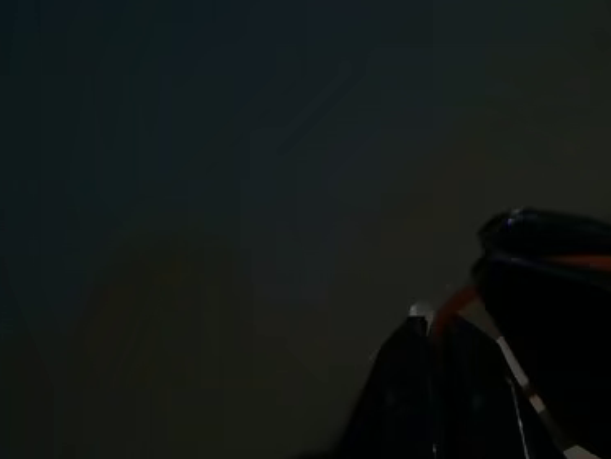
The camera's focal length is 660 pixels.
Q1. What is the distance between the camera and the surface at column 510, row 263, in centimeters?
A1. Somewhere near 8.8 centimeters.

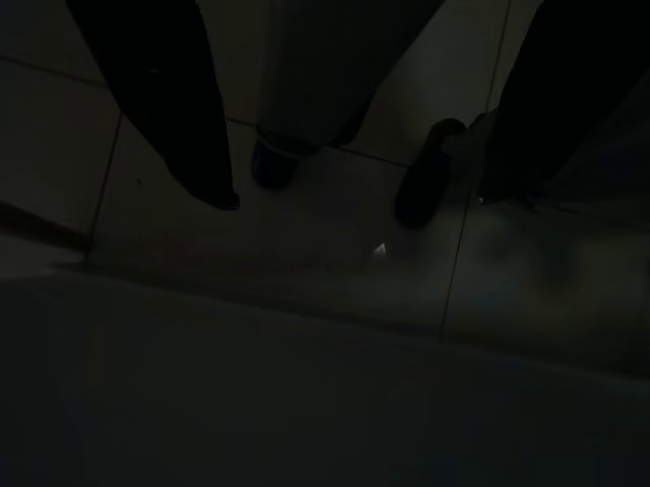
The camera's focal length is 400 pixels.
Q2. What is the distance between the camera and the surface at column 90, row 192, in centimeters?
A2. Somewhere near 58.6 centimeters.

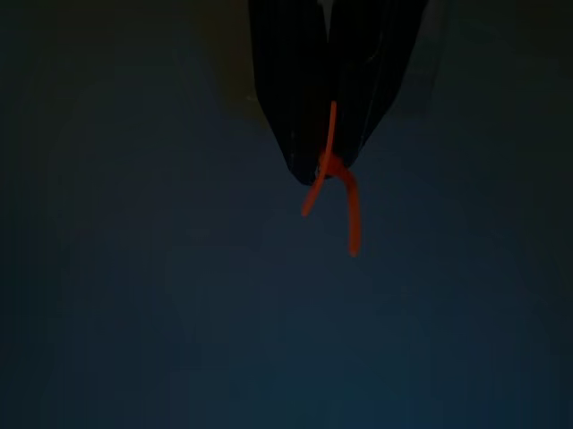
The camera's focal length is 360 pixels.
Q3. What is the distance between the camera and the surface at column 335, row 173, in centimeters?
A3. Somewhere near 8.8 centimeters.

